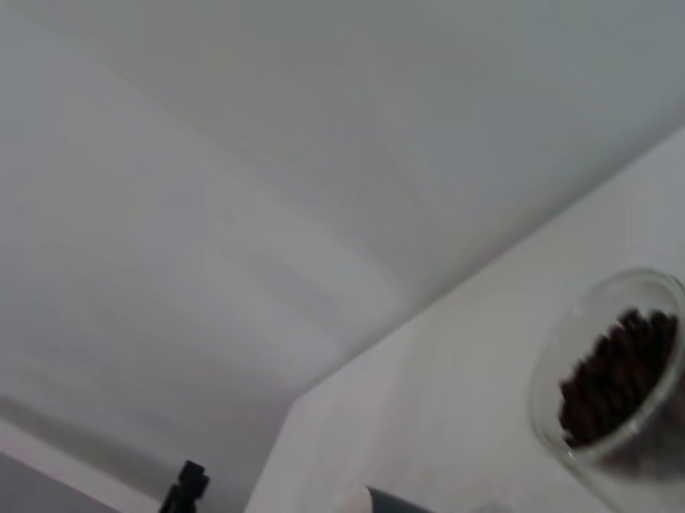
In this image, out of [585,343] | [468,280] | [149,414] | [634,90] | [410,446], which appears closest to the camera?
[585,343]

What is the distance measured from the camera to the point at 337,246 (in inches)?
27.39

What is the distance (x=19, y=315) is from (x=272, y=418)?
0.425 meters

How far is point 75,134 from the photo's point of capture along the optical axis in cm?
67.4

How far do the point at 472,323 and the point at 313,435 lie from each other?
330 mm

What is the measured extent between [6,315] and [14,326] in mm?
27

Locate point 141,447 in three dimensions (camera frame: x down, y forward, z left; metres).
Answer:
(0.382, 1.316, 0.419)

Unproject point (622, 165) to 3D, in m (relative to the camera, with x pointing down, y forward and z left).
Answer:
(-0.074, 0.516, -0.215)

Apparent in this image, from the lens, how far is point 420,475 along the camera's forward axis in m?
0.519

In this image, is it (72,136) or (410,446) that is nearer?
(410,446)

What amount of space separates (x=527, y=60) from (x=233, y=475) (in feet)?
3.382

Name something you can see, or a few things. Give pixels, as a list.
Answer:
- glass (615,373)

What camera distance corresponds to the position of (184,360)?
0.987 metres

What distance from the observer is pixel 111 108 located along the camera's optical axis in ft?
2.076

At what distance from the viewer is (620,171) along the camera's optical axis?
0.506 m

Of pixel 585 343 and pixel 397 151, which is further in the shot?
pixel 397 151

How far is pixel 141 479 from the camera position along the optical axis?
1477 millimetres

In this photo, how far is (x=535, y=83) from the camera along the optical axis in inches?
19.25
